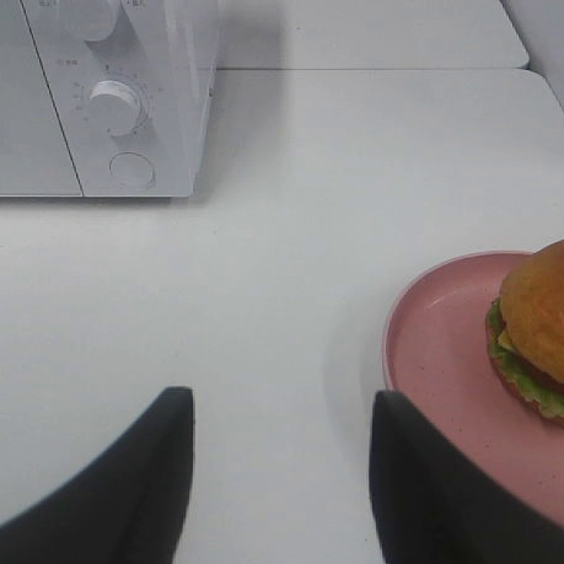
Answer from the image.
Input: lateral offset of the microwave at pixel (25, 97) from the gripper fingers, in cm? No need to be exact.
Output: 18 cm to the left
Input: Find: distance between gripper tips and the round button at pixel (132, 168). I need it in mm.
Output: 419 mm
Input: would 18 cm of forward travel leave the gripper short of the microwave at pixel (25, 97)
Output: Yes
